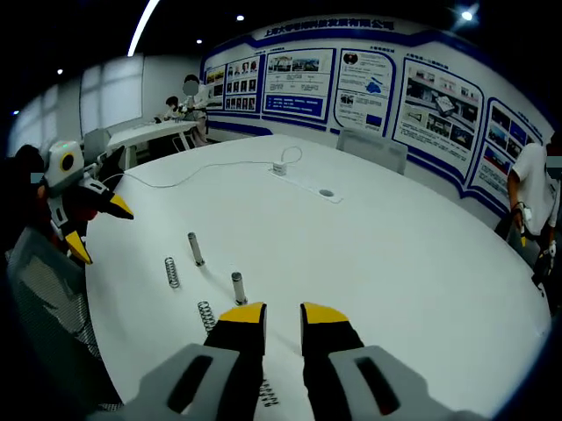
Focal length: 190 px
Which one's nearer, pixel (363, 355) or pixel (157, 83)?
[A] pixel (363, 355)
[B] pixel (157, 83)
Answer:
A
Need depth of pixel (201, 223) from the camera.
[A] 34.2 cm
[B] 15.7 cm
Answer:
A
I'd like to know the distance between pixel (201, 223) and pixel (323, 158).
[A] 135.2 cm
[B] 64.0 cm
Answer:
B
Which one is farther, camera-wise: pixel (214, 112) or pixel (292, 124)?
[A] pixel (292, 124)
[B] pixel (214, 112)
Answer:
B
